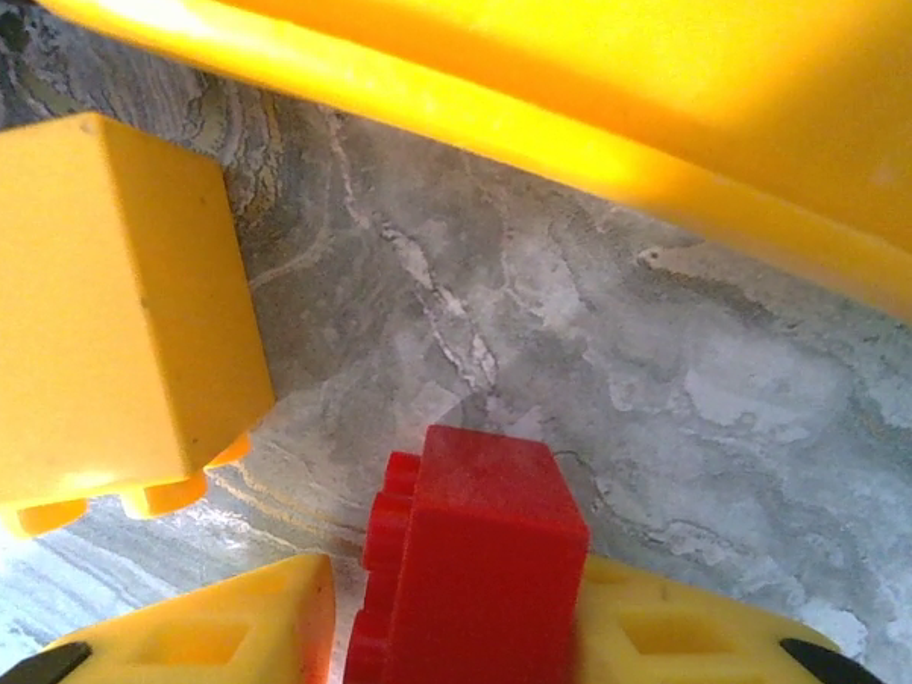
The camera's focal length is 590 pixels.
Input: Suppose the camera faces due south. Is the red lego at 475,552 on the east or west side of the yellow lego at 103,369?
Output: west
Input: Cropping away the half of the image with the part of the orange-yellow bin at 741,116, which half would be kept, right or left?
Output: left
Input: Would the red lego at 475,552 have to shift left in the image to move horizontally toward the yellow lego at 103,369?
Output: yes
